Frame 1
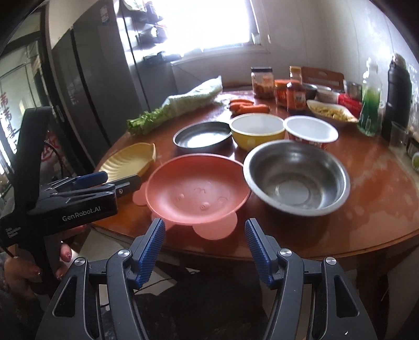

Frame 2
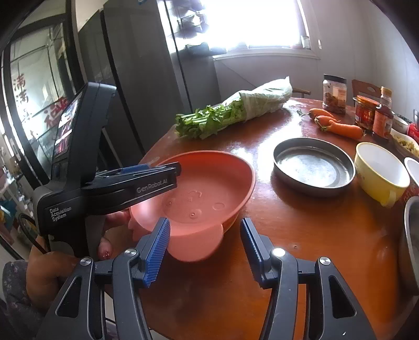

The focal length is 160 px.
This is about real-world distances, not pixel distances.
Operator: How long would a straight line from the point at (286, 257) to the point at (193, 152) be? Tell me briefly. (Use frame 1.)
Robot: Roughly 26.9 centimetres in a straight line.
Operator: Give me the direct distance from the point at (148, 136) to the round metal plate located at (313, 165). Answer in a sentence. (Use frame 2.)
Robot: It's about 108.9 centimetres.
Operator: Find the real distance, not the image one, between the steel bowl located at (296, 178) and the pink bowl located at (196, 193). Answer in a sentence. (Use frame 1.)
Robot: I get 15.6 centimetres.
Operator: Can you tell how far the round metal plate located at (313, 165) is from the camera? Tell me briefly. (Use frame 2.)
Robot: Somewhere near 21.8 centimetres.
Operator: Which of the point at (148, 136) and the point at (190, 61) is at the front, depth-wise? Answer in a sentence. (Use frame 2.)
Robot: Pretty sure it's the point at (190, 61).
